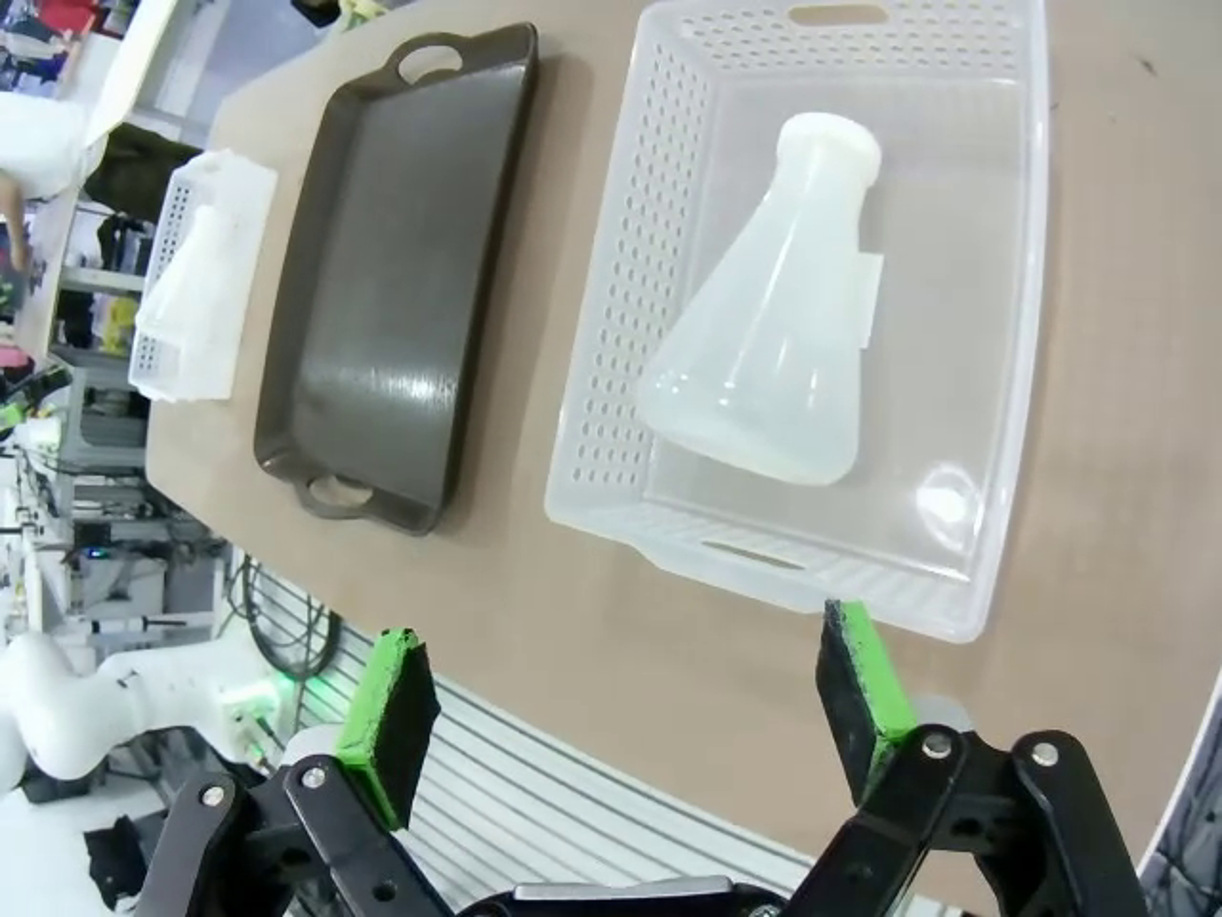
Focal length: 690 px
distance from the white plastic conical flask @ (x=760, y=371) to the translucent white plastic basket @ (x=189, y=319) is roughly 69.7 centimeters
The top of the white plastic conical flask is 9.0 centimeters above the table.
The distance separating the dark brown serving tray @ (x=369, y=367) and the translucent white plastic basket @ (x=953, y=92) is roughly 47.6 centimeters.
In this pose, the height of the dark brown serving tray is 3.0 centimeters.
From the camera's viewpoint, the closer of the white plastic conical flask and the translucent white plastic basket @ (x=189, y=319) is the white plastic conical flask.
